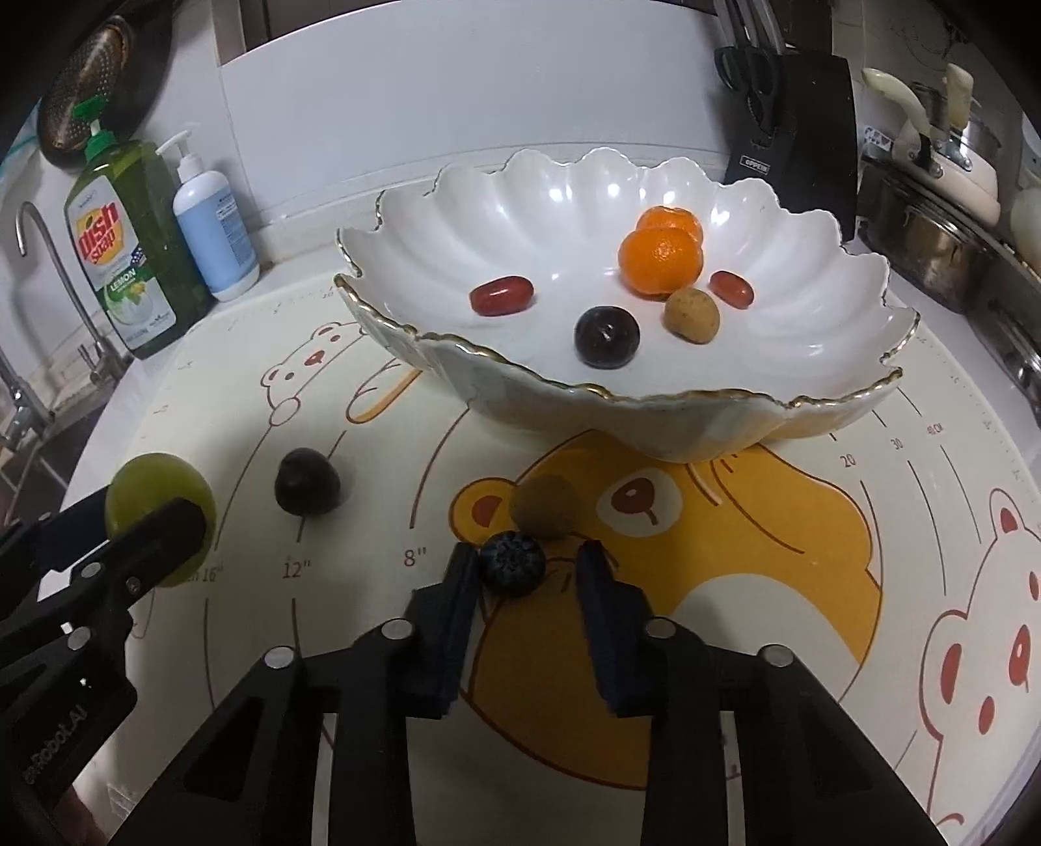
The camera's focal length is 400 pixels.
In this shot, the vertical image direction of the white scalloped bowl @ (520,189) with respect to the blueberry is up.
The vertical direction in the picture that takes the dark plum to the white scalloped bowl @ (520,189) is up.
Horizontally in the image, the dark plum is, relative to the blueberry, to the left.
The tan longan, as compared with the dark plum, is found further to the right in the image.
